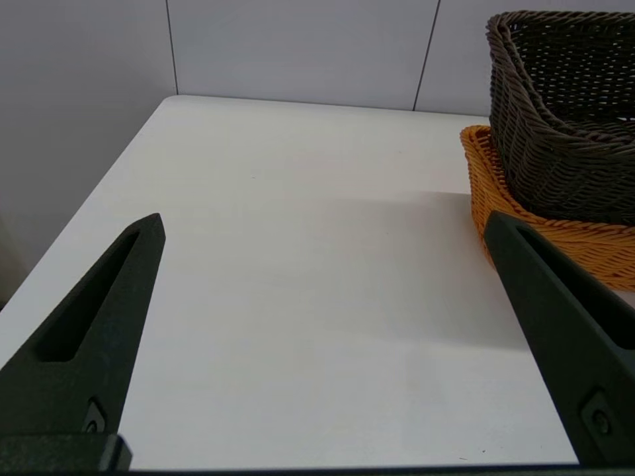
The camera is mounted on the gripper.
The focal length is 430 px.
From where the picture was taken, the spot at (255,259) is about four hundred four millimetres away.
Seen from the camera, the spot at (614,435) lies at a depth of seventy-five millimetres.
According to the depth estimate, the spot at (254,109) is six hundred seventy-seven millimetres from the camera.
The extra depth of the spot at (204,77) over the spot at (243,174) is one hundred sixty-seven millimetres.
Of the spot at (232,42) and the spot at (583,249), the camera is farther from the spot at (232,42).
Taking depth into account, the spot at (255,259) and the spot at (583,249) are two hundred eighty-four millimetres apart.
